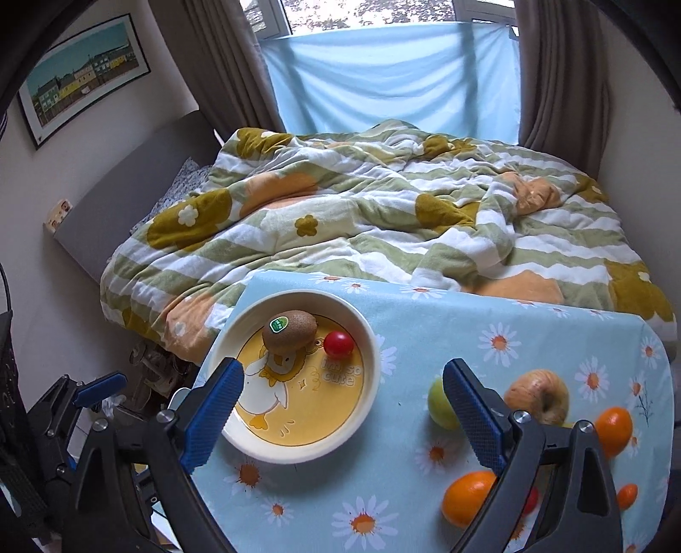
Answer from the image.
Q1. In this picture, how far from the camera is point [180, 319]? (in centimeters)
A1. 64.7 cm.

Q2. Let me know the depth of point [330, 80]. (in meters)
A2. It's about 1.057 m away.

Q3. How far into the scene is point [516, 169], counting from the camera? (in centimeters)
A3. Maybe 72.7 cm.

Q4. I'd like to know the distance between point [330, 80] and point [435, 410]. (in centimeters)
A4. About 149.9 cm apart.

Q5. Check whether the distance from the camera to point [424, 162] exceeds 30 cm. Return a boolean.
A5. True

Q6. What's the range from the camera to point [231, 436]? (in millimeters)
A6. It's 222 mm away.

